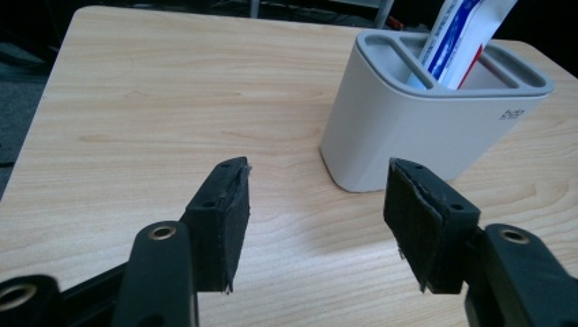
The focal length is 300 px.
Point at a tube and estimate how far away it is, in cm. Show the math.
Position in the image: (458, 37)
Endpoints: (439, 16), (484, 45)
Apparent size = sqrt((484 - 439)^2 + (45 - 16)^2) = 54 px
True size ≈ 4.2 cm
Depth = focal length * true size / apparent size = 300 * 4.2 / 54 = 23.3 cm
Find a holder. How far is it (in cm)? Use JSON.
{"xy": [421, 128], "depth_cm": 20.4}
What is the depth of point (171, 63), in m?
0.331
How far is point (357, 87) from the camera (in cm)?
20.6
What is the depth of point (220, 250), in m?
0.073
